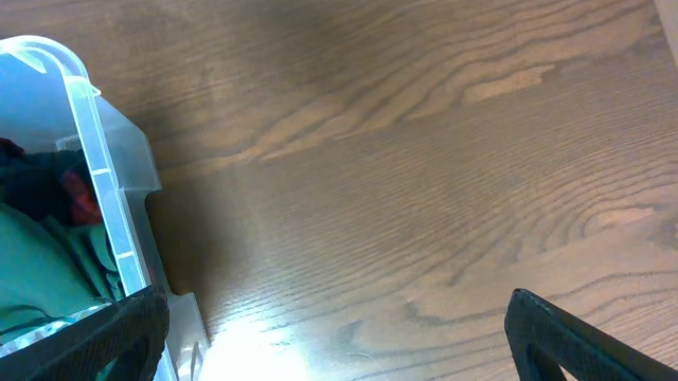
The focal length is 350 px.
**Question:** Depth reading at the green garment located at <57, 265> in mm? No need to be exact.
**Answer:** 185 millimetres

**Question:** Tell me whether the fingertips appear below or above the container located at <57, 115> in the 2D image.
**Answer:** below

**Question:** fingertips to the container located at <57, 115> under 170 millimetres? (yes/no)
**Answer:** no

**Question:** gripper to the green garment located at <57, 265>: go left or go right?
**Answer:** left

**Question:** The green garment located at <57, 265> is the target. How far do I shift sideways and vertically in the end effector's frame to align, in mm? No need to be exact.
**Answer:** 152 millimetres left; 43 millimetres down

